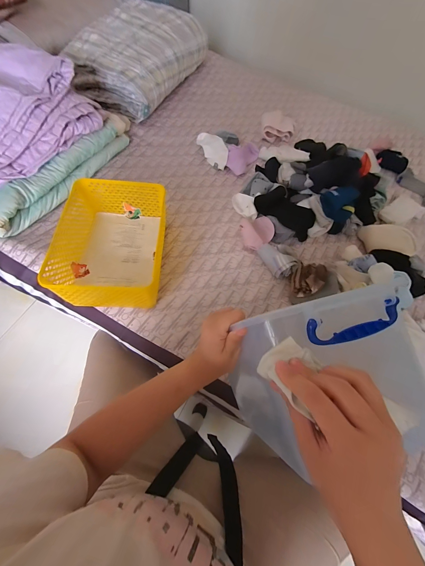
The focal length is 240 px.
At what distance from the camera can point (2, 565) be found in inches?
6.45

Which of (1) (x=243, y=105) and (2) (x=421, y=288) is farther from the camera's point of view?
(1) (x=243, y=105)

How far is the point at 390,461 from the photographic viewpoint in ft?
0.563

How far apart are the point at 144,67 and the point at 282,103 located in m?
0.488

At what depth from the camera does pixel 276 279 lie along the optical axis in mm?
590

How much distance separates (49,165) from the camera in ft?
1.990

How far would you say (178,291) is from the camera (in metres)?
0.562

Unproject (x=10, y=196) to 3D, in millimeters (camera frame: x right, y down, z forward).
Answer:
(-472, -202, 551)

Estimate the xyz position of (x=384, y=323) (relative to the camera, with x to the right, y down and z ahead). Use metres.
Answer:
(0.180, 0.042, 0.247)

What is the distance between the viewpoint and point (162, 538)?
0.753 ft

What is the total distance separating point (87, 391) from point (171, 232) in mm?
431

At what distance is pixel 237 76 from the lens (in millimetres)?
926

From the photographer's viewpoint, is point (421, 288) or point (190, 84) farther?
point (190, 84)

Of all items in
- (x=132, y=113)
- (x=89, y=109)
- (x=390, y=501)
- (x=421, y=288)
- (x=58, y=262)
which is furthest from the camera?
(x=132, y=113)

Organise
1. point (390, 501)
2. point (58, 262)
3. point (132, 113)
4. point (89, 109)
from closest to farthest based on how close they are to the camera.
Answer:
1. point (390, 501)
2. point (58, 262)
3. point (89, 109)
4. point (132, 113)

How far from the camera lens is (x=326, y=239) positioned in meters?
0.656

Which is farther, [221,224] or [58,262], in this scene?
[221,224]

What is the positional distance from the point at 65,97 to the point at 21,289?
19.72 inches

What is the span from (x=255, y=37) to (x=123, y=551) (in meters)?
2.015

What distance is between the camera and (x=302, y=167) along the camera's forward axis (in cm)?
62.4

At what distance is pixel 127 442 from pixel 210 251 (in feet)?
1.422

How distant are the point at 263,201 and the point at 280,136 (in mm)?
329

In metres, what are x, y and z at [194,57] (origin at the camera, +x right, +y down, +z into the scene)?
(-0.064, -0.810, 0.844)
